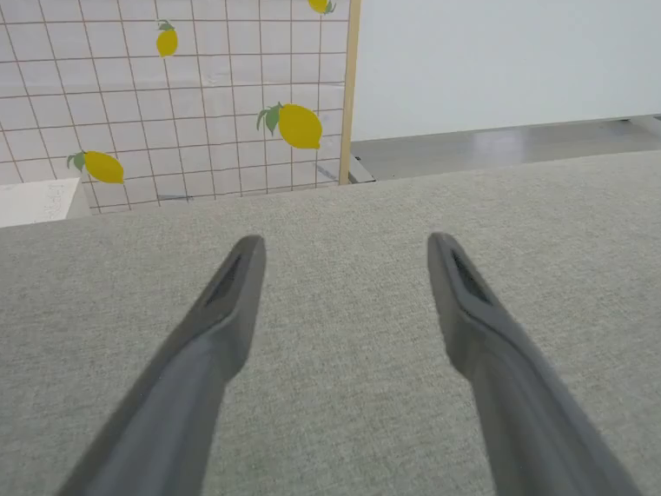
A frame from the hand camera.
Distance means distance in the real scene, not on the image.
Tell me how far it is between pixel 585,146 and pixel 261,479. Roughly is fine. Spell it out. one hundred forty-three centimetres
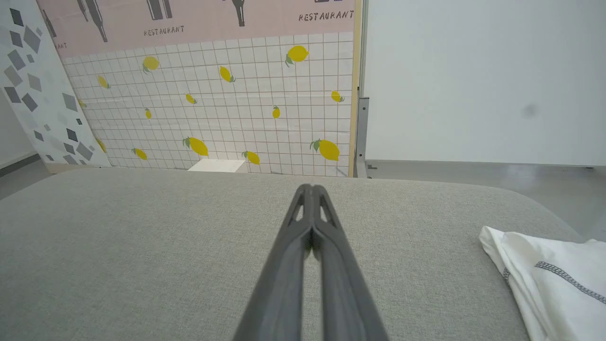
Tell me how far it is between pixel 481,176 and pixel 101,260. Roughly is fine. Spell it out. one hundred thirty-three centimetres
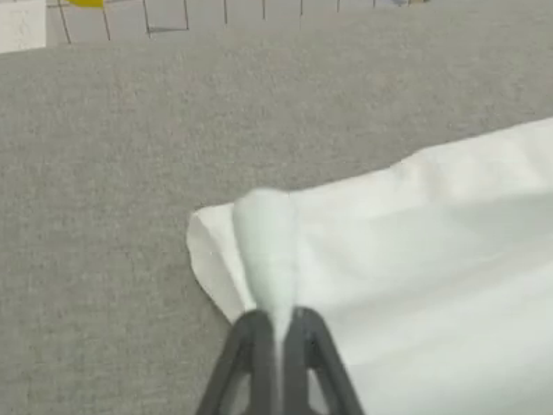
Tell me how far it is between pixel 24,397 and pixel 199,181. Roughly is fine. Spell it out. eleven centimetres
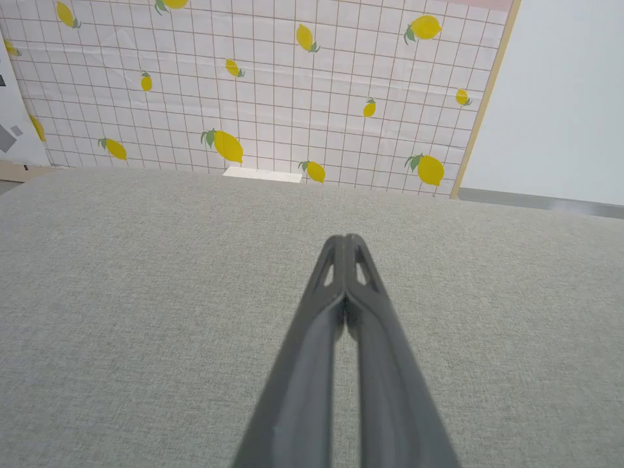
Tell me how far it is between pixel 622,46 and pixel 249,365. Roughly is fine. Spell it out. one hundred thirty centimetres
